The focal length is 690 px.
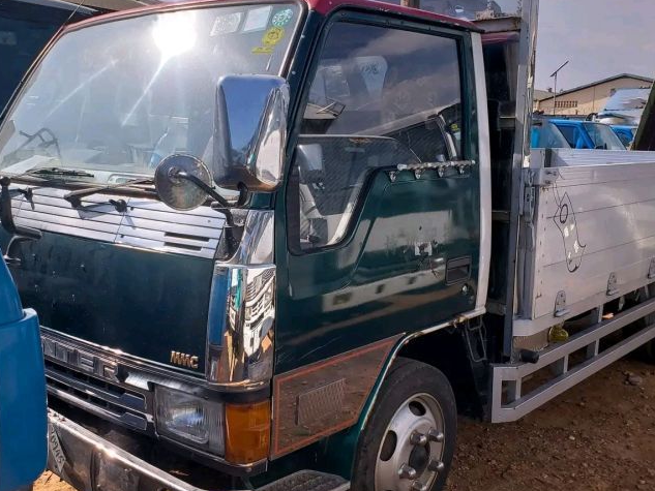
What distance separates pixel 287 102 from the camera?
208cm

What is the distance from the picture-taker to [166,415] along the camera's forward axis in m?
2.37

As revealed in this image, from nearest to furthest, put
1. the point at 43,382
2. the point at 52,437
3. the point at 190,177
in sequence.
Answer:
1. the point at 43,382
2. the point at 190,177
3. the point at 52,437

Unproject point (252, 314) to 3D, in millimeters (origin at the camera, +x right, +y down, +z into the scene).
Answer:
(-236, 220, 2224)

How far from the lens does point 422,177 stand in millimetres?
2904

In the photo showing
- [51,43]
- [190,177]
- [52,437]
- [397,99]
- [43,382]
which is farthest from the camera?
[51,43]

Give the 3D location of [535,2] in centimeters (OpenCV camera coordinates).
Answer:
(97, -114, 318)

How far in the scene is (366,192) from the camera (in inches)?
105

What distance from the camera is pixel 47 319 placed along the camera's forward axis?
273 centimetres

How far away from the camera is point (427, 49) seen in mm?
3028

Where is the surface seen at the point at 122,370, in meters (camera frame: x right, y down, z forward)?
(-0.72, 0.44, 2.48)

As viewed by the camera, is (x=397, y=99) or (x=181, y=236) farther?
(x=397, y=99)

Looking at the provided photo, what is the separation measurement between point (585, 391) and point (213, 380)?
378cm

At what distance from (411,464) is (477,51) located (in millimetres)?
1920

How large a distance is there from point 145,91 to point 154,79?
0.21 feet

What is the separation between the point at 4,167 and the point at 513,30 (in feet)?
7.94

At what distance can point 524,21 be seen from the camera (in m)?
3.21

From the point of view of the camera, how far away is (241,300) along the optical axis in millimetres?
2195

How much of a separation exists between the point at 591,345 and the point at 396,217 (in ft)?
7.02

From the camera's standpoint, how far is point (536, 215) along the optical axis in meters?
3.28

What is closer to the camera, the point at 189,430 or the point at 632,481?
the point at 189,430

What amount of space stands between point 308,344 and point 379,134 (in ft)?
3.09
